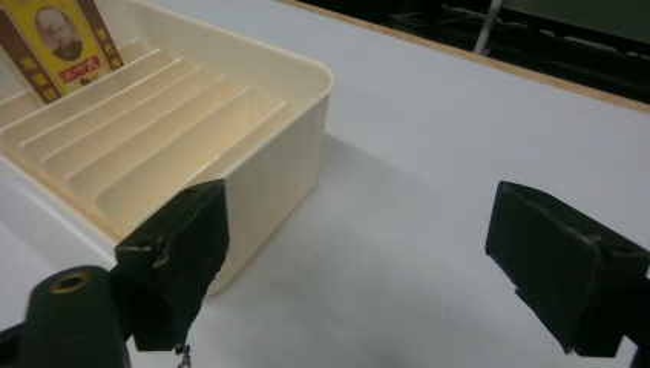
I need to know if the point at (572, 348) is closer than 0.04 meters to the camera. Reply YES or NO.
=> NO
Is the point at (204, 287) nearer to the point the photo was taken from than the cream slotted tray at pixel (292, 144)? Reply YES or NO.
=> YES
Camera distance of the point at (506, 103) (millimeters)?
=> 336 millimeters
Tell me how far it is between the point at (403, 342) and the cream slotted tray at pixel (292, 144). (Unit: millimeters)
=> 127 millimeters
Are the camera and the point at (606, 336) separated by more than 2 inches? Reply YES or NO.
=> YES
